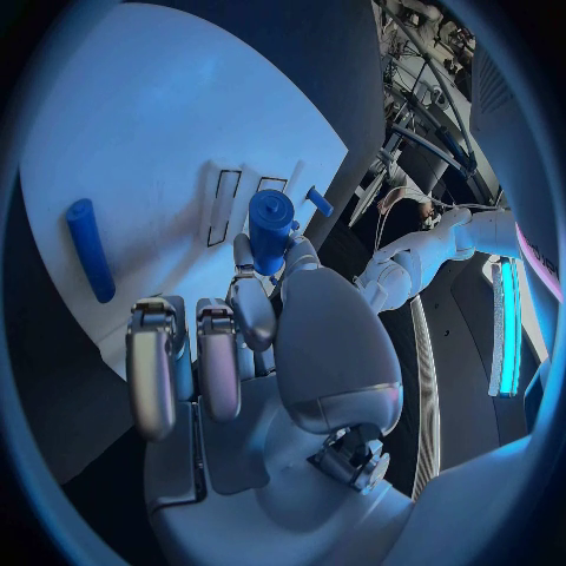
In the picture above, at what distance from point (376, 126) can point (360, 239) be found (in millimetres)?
2375

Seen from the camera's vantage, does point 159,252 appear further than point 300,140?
No

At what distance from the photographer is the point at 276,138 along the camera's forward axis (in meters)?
0.118

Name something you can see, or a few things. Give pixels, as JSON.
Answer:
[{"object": "blue cylinder", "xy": [89, 248]}]

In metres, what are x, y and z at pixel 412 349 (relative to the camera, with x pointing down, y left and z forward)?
(0.836, -2.067, 1.859)

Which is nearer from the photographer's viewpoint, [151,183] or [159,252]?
[151,183]

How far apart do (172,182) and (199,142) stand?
26 mm

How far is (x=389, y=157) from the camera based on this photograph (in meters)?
0.866

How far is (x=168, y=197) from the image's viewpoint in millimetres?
80

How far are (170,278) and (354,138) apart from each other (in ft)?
1.151

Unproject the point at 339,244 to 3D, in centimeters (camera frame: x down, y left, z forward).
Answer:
(-40.0, -80.3, 200.0)

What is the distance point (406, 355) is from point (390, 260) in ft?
7.412

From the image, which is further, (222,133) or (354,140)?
(354,140)

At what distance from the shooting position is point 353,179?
1.407ft

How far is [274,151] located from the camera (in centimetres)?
12.7

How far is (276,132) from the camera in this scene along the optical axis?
0.372 ft

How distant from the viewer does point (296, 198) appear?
0.213 m

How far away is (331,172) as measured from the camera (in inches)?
10.16
